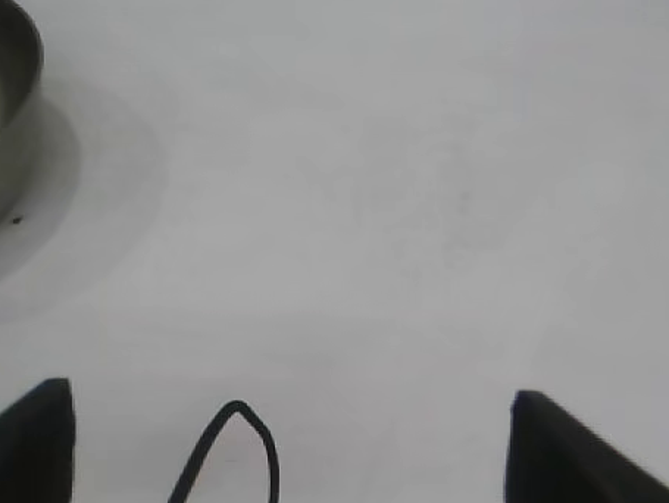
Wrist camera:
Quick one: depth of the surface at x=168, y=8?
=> 59 centimeters
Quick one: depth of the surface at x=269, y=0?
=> 60 centimeters
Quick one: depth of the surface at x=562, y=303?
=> 40 centimeters
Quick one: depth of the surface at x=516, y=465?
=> 12 centimeters
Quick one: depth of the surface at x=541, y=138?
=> 49 centimeters
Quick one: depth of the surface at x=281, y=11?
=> 59 centimeters
